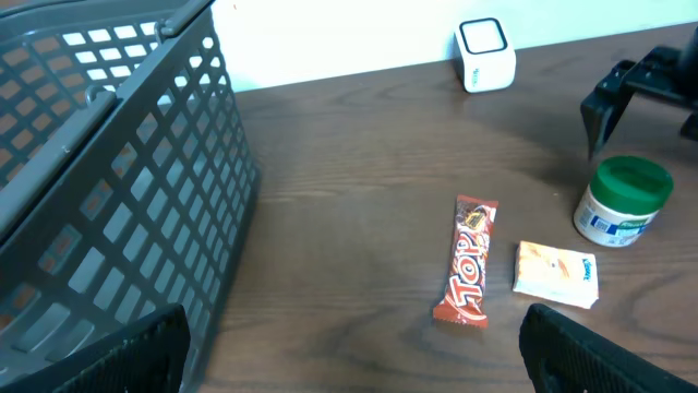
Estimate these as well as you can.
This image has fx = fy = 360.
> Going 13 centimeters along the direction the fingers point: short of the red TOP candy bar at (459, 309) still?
Yes.
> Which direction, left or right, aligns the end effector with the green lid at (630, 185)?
right
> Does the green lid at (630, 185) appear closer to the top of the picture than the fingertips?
Yes.
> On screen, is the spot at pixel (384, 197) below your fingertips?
No.
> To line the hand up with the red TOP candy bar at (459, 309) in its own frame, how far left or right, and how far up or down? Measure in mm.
111 to the right, 191 down
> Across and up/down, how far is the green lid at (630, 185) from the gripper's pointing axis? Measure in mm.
279 to the right, 72 down
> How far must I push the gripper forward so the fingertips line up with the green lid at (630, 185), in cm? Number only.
25.0
